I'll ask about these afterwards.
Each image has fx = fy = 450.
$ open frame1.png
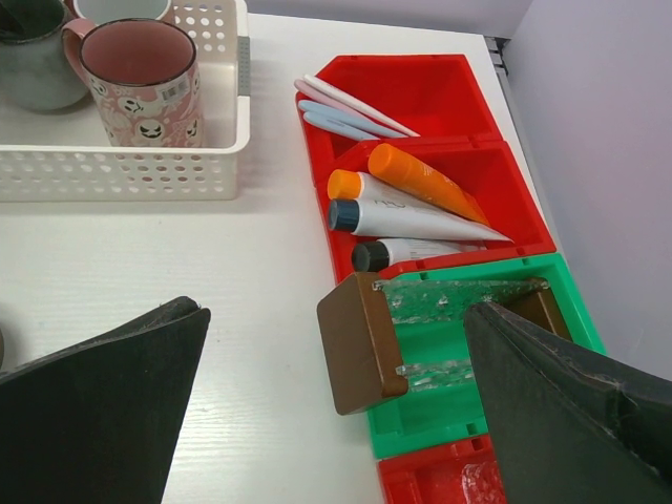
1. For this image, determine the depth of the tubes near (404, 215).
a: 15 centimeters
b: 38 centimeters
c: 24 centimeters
b
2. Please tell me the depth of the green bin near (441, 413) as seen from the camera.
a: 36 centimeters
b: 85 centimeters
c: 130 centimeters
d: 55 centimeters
a
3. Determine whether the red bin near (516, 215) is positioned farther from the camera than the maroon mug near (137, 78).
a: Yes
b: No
a
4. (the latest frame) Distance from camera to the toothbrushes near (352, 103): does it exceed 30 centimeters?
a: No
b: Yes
b
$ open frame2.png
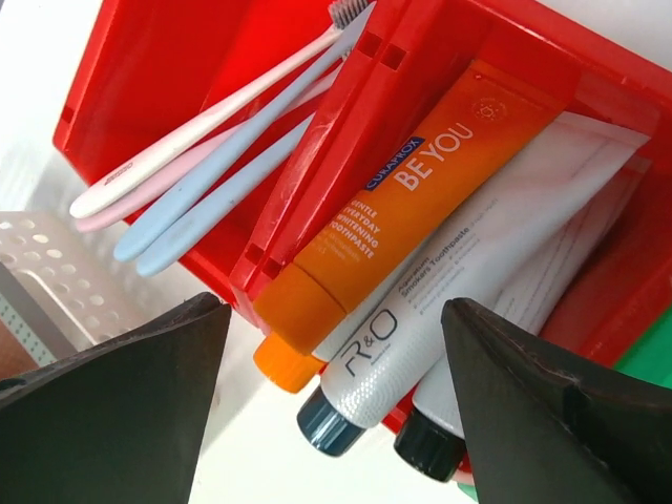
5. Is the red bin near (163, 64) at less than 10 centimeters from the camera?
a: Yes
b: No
b
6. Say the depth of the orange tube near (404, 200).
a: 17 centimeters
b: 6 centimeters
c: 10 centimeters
a
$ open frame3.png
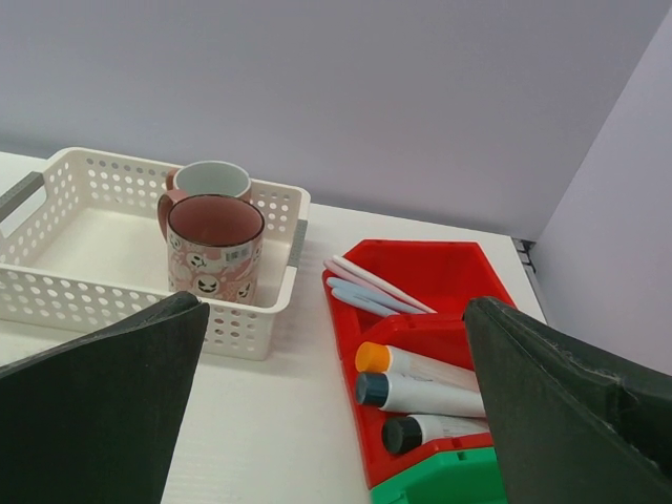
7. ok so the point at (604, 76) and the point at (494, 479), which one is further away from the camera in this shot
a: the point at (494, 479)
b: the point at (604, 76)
b
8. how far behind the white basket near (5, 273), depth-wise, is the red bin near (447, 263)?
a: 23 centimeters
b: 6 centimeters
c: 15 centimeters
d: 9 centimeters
c
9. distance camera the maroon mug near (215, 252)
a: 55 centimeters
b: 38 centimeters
b
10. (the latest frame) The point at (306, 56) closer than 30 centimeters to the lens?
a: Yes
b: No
b
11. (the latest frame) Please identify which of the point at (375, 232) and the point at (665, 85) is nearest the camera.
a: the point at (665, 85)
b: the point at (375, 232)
a
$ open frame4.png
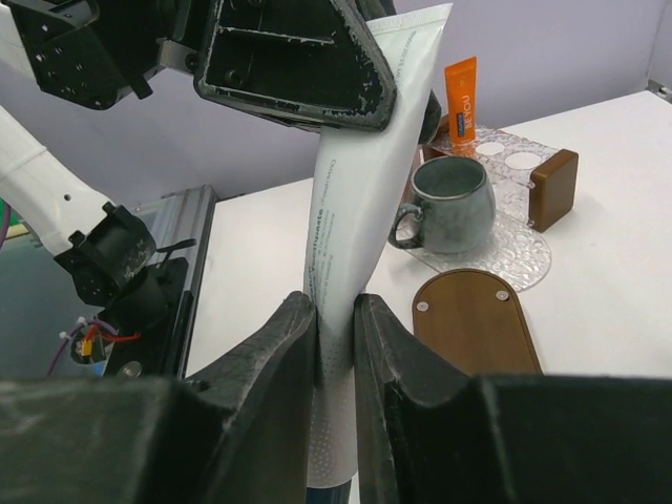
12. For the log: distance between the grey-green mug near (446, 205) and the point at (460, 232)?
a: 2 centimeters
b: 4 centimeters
b
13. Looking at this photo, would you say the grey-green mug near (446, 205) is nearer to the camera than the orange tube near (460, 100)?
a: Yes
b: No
a
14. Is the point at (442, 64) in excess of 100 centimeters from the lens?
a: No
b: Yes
a
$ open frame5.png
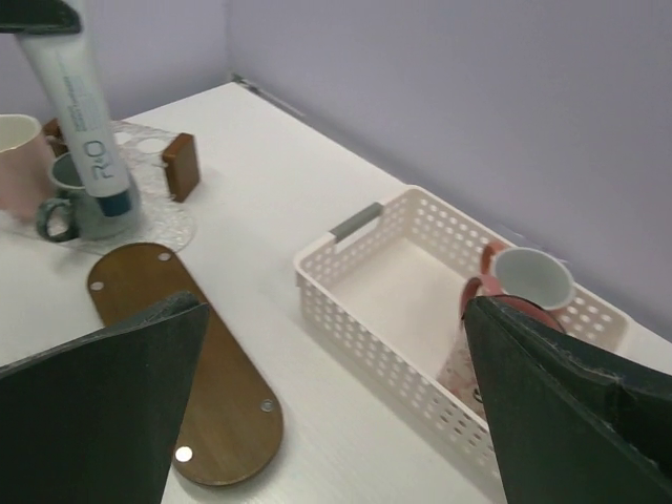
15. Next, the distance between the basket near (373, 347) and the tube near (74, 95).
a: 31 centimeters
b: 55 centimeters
a
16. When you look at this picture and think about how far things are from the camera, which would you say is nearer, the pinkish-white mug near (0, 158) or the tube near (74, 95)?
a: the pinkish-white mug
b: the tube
b
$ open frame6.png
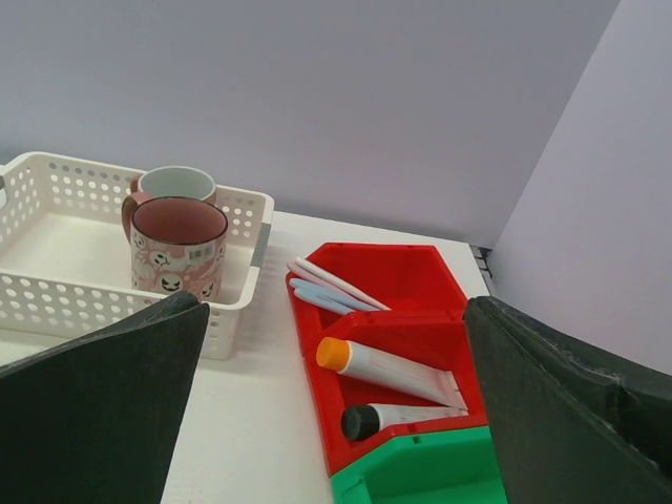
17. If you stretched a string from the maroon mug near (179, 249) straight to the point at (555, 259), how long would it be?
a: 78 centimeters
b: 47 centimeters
b
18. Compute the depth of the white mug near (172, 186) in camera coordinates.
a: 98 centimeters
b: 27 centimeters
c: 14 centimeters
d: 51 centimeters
d
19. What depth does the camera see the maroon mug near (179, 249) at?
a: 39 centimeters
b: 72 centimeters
a
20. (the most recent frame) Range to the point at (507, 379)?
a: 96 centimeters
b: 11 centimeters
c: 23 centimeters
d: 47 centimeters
b
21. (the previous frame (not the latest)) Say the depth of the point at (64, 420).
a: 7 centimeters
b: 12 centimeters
a
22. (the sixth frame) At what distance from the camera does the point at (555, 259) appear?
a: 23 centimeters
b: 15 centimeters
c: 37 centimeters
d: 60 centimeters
d
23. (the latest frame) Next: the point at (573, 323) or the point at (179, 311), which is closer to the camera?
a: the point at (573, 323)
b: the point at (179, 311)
b
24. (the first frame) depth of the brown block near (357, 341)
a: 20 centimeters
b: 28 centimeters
b
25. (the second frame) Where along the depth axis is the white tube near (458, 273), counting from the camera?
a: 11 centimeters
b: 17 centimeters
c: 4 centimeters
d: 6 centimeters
b
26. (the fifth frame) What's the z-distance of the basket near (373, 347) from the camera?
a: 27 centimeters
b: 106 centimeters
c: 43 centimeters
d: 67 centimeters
c
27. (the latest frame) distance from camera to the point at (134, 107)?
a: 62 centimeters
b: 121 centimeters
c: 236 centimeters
a
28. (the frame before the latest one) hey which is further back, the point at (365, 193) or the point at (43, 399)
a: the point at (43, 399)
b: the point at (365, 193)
b
